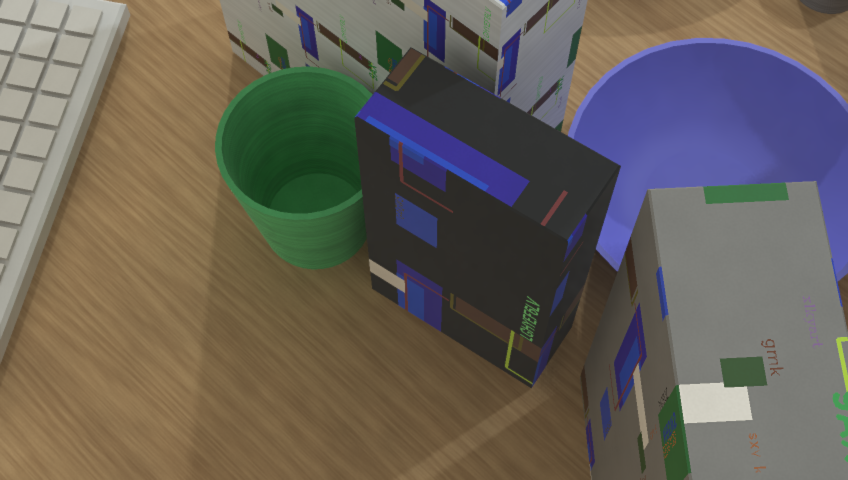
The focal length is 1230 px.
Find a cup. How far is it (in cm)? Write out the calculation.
Pixel: (297, 163)
Edge pixels: (287, 261), (296, 67)
Span in the image = √((296 - 287)² + (261 - 67)²) = 194 px
True span ≈ 9.7 cm
Depth = focal length × true span / span in the image = 1230 × 9.7 / 194 = 61.5 cm
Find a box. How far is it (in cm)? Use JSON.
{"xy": [478, 213], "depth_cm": 46.2}
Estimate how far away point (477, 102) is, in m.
0.461
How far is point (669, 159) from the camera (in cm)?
63.8
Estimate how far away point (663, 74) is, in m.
0.631
